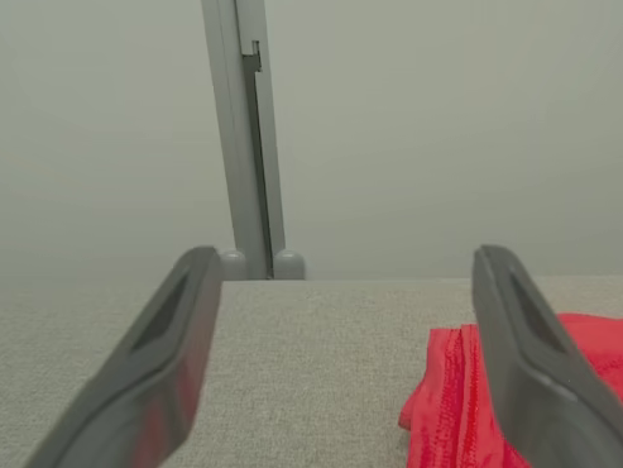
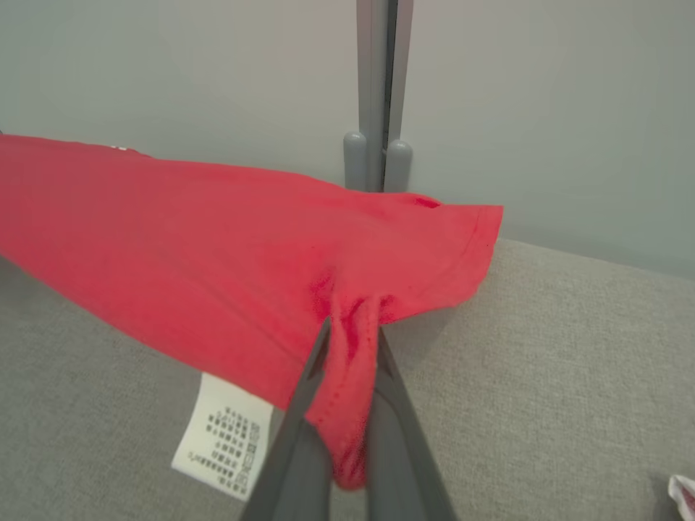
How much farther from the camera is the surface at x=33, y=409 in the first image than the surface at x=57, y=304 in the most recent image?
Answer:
9.4 cm
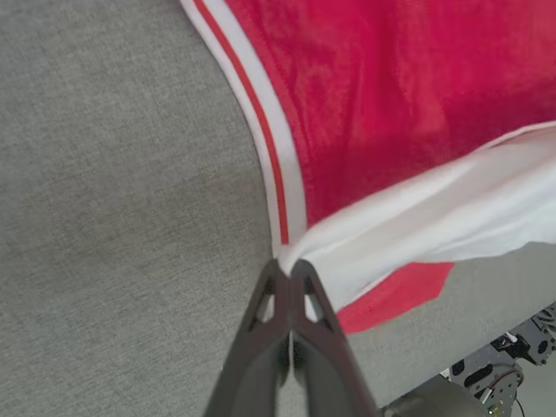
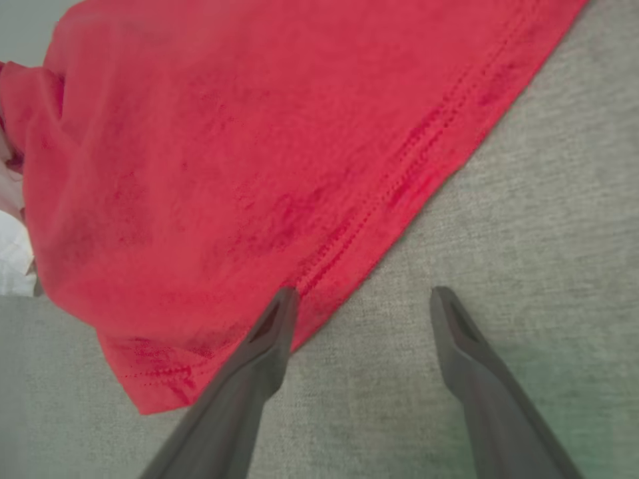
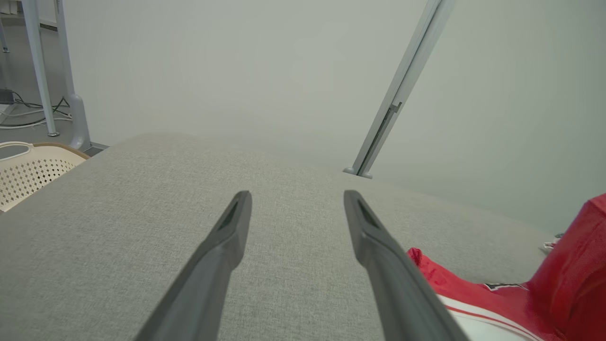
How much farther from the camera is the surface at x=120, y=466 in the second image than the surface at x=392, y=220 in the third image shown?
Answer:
4.5 cm
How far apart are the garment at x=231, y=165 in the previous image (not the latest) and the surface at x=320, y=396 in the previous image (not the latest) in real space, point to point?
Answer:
Around 8.3 cm
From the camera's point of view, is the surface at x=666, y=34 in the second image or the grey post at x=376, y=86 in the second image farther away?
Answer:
The grey post at x=376, y=86 in the second image
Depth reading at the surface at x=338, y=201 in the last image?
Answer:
Around 38.9 cm
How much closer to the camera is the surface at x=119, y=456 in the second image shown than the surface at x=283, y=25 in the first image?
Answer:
50.6 cm
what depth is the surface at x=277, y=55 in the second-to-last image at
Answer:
Around 11.5 cm
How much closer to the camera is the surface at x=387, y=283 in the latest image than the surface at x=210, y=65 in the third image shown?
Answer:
9.8 cm
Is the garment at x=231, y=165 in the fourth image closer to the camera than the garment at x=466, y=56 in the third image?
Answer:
Yes
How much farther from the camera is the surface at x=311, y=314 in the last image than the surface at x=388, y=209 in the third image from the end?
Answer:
8.7 cm
